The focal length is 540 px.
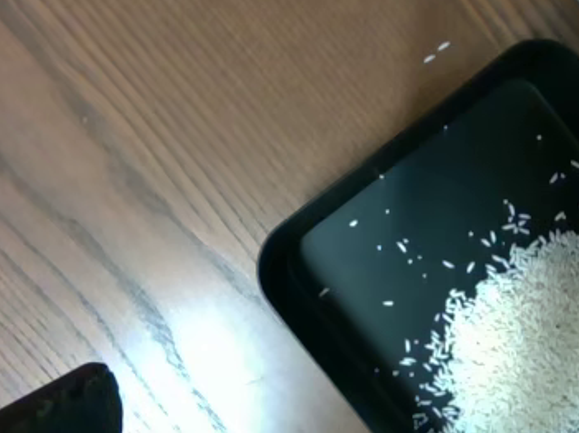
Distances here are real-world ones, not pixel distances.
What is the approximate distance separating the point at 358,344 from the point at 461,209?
91 millimetres

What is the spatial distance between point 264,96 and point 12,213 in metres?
0.149

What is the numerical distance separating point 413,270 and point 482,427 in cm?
9.2

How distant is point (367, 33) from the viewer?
28.5 centimetres

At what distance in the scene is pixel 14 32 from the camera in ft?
1.013

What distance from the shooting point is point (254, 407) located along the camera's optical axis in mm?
295

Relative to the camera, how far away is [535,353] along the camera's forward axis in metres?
0.274

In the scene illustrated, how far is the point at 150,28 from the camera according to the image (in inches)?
11.80

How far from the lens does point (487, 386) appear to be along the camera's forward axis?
27.7cm

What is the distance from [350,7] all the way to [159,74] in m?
0.110

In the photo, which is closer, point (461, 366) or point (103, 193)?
point (461, 366)

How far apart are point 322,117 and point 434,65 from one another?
68mm

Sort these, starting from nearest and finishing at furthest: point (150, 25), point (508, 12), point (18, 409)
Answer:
point (18, 409), point (508, 12), point (150, 25)

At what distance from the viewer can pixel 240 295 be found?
0.967 feet

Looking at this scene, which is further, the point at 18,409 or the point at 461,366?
the point at 461,366

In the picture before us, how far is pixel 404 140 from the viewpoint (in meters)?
0.275

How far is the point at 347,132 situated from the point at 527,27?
115 millimetres

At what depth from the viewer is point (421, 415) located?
0.925ft

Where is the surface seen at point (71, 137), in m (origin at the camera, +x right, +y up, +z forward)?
(-0.115, 0.043, 0.305)

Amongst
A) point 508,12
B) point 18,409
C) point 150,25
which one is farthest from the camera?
point 150,25

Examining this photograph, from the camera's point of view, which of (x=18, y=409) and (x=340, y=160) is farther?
(x=340, y=160)

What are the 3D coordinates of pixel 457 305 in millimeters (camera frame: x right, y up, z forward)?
(90, -48, 278)

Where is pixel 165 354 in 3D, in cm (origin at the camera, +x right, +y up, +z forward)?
(-6.4, -7.4, 30.0)
